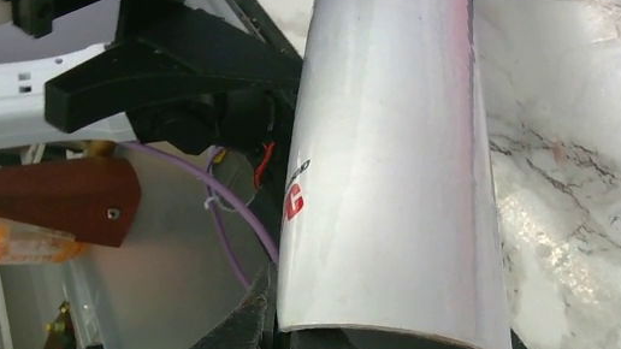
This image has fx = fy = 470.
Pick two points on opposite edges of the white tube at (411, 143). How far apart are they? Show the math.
True size ≈ 5.2 cm
Opposite edges: (293, 143), (486, 143)
Apparent size = 486 - 293 = 193 px
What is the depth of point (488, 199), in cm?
11.7
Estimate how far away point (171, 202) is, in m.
0.588
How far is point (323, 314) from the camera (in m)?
0.096
